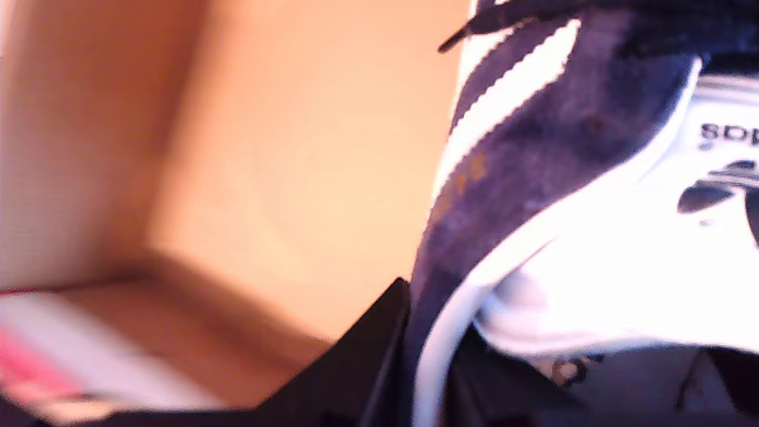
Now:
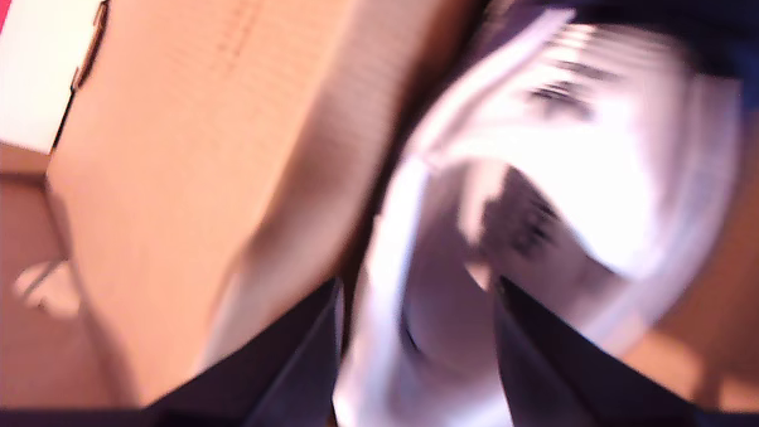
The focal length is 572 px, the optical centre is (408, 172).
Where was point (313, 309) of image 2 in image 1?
on the gripper
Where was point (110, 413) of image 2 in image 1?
on the gripper
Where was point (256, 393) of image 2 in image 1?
on the gripper
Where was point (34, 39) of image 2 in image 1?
out of view
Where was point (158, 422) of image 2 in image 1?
on the gripper
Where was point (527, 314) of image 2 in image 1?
on the gripper
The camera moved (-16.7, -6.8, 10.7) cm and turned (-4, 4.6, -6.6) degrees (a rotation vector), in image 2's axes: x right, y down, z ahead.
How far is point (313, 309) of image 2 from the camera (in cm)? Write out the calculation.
Match in image 1: it moves with the camera, so can't triangulate
Estimated depth ≈ 11.2 cm
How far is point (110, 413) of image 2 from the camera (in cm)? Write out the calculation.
Match in image 1: it moves with the camera, so can't triangulate
Estimated depth ≈ 5.7 cm
